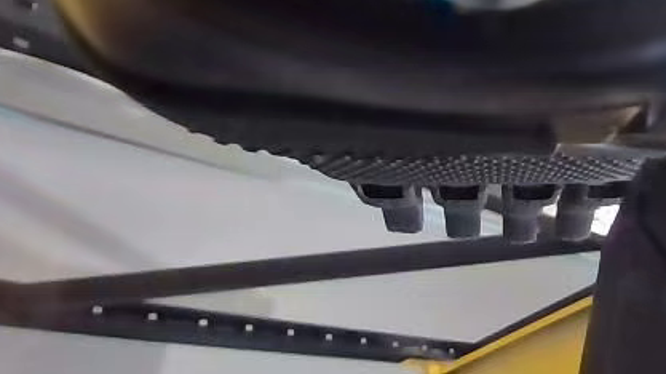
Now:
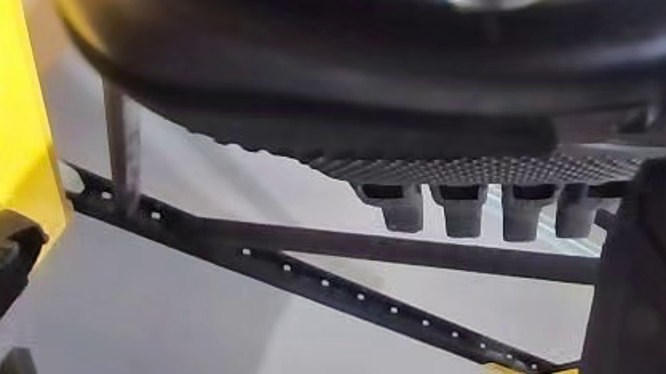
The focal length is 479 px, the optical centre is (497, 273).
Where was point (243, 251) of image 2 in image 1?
[93, 310]
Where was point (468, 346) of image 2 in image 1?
[379, 348]
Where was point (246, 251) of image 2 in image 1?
[97, 309]
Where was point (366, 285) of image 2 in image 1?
[252, 314]
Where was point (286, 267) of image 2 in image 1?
[152, 316]
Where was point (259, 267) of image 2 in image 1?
[119, 323]
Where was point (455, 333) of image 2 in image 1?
[364, 339]
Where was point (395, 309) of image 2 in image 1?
[291, 331]
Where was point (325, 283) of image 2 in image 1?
[203, 323]
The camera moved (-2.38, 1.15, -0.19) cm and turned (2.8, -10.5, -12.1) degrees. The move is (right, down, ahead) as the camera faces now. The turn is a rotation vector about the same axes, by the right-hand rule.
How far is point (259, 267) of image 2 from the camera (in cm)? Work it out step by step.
In image 1: (119, 323)
Lens distortion: small
Corrected for the turn = (119, 323) rotated by (-2.8, 10.5, 12.1) degrees = (240, 277)
Shift in x = 240 - 259 = -19 px
Pixels from centre = 240 - 497 = -257 px
Depth = (focal length * move right - pixels from centre * move ahead) / shift = (479 * (-2.38) - (-257) * (-0.19)) / (-19) = (-1140.02 - 48.83) / (-19) = -1188.85 / (-19) = 62.6 cm
